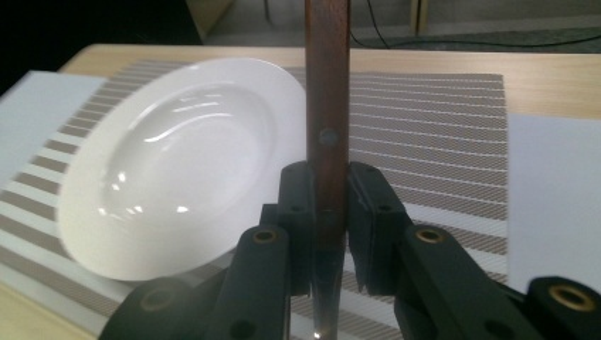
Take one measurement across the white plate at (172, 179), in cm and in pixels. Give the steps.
Physical size ≈ 20.4 cm
Edges: (85, 266), (282, 69)
Apparent size = sqrt((282 - 85)^2 + (266 - 69)^2) = 279 px
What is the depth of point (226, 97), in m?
0.287
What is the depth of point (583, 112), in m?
0.226
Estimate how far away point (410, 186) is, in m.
0.215
